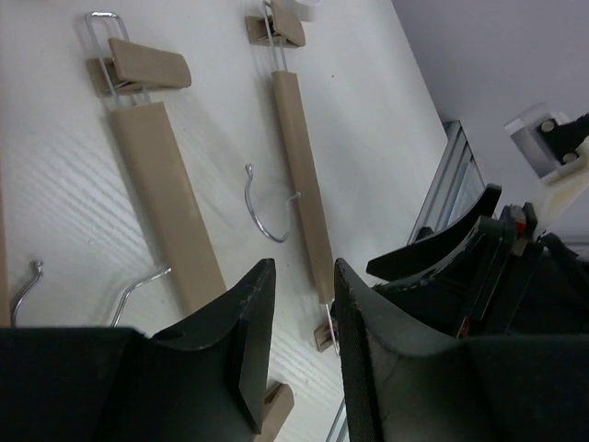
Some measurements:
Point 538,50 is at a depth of 0.446 metres.
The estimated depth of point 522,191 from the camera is 0.621 metres.
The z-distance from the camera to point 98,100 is 0.194 metres.
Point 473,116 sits 0.552 metres from the camera.
